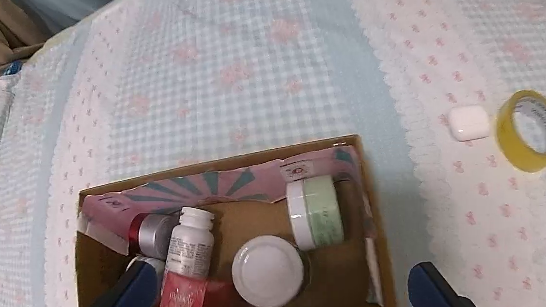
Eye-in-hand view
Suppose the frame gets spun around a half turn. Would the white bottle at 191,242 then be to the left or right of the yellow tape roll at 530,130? Right.
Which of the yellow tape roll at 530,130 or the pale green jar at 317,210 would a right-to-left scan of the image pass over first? The yellow tape roll.
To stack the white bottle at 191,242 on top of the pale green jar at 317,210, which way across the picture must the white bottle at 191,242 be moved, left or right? Right.
